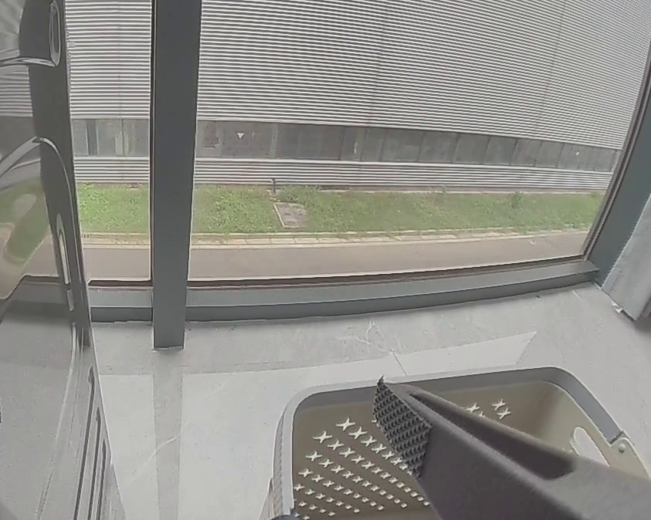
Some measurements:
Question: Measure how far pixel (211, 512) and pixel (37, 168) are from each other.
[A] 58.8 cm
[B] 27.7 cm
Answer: A

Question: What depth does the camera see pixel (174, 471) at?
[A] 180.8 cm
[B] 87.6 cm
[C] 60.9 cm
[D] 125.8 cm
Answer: C

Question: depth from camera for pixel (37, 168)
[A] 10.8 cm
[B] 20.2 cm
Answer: B

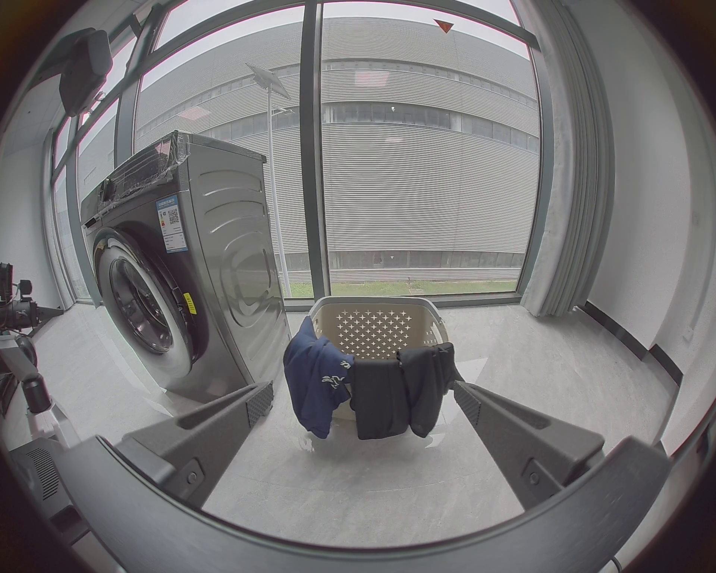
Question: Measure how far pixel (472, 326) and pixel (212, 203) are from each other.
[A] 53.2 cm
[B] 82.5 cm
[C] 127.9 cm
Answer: C

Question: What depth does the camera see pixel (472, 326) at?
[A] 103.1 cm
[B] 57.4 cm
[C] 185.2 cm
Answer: A

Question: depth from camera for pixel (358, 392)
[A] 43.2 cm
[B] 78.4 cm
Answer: A

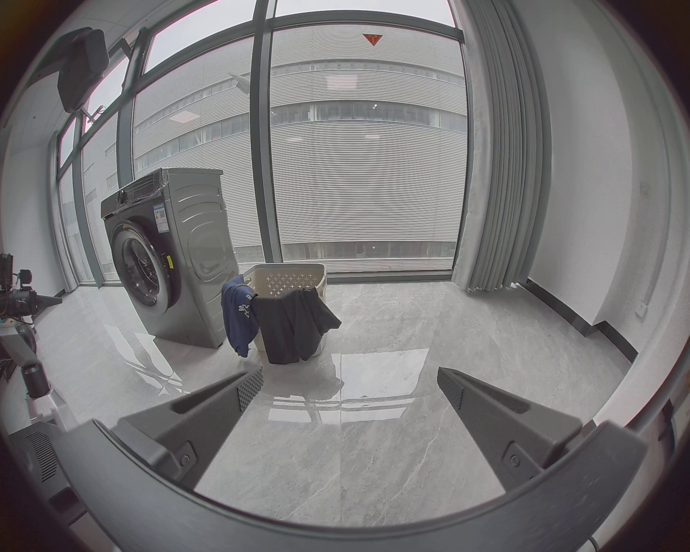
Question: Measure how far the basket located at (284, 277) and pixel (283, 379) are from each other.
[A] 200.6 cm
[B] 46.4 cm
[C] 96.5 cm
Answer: B

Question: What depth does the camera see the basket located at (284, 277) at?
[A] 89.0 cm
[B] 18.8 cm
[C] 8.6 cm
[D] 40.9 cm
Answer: A

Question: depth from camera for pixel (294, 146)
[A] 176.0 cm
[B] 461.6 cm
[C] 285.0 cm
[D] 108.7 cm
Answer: D

